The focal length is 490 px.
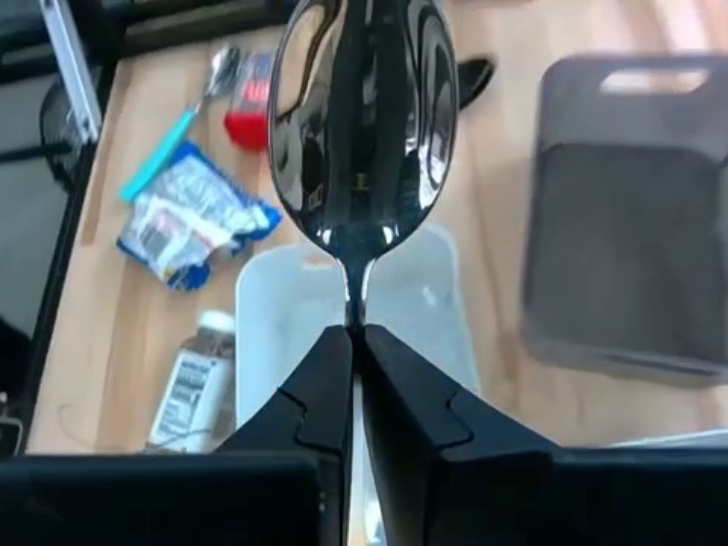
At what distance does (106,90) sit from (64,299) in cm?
25.5

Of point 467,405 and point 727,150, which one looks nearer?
point 467,405

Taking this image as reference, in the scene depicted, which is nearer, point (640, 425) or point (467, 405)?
point (467, 405)

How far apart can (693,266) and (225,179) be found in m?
0.35

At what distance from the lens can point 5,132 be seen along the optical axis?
1.763ft

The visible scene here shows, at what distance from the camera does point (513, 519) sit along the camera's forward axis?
0.140ft

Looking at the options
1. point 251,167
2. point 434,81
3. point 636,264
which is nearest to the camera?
point 434,81

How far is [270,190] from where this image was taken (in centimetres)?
43.3

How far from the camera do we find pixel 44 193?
48.5 cm

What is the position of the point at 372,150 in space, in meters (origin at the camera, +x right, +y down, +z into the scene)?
(0.001, -0.024, 0.098)

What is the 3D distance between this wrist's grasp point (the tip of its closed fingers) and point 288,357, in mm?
266

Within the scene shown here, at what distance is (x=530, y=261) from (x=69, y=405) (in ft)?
1.25

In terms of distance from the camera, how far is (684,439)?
9.93 inches

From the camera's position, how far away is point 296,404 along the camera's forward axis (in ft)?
0.23

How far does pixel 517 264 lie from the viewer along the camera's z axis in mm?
371

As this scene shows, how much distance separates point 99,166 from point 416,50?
1.595 ft

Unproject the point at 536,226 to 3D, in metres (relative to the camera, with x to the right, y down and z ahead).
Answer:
(0.127, -0.035, 0.380)

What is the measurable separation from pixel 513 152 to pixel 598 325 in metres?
0.15

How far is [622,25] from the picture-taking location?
44.0 centimetres

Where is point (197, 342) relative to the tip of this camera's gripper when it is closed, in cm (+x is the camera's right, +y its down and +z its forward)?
(-11.9, 3.1, 23.2)

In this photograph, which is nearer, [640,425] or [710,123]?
[640,425]

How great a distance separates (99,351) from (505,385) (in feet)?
1.07

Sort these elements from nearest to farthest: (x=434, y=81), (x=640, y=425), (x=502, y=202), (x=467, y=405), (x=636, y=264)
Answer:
1. (x=467, y=405)
2. (x=434, y=81)
3. (x=640, y=425)
4. (x=636, y=264)
5. (x=502, y=202)

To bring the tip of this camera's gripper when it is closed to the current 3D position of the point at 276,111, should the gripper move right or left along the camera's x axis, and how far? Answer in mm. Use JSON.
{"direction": "left", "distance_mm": 18}

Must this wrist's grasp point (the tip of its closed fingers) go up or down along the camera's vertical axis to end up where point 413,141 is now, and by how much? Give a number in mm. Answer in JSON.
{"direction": "up", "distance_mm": 45}

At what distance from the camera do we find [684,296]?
1.126ft

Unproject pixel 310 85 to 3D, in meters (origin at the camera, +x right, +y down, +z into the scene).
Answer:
(-0.011, -0.037, 0.096)
